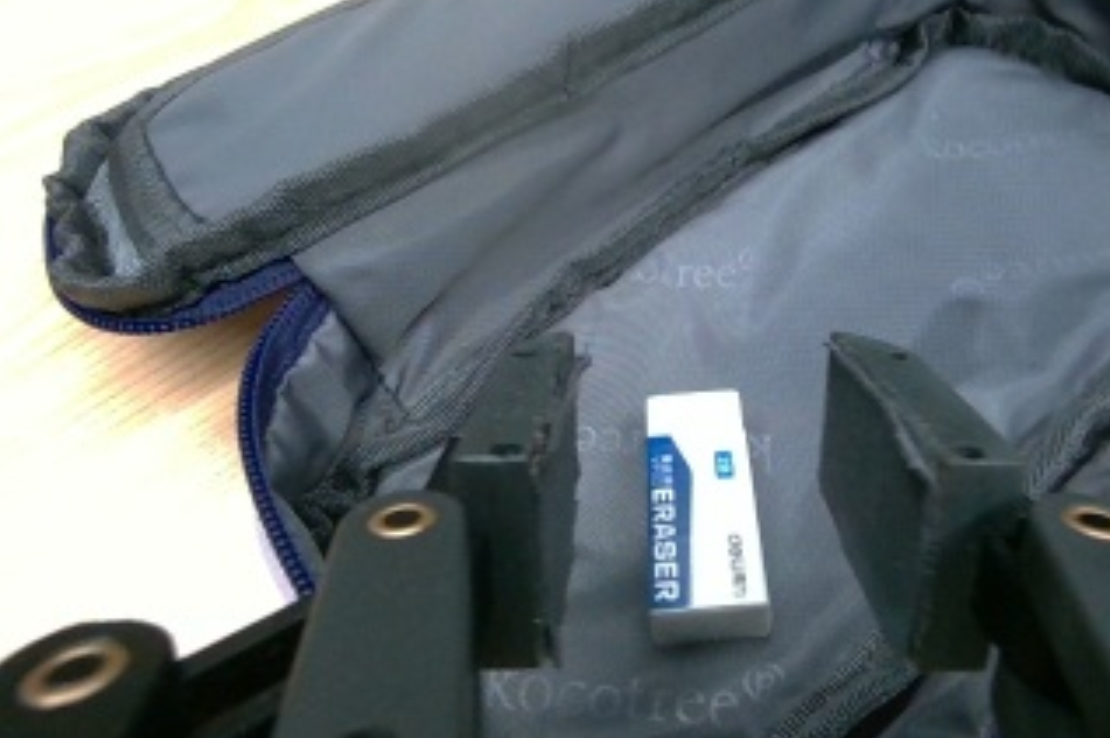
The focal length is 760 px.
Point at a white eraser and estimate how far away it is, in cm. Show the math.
Pixel: (698, 515)
Opposite edges: (693, 391), (713, 639)
Apparent size = √((713 - 693)² + (639 - 391)²) = 249 px
Real size ≈ 4.2 cm
Distance = focal length · real size / apparent size = 760 · 4.2 / 249 = 12.8 cm
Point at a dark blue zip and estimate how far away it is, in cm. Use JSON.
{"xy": [260, 389], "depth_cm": 12.0}
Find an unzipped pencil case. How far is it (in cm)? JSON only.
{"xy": [1006, 197], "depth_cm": 17.4}
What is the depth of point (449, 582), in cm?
6.4
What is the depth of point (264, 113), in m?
0.161
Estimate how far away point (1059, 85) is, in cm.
19.2
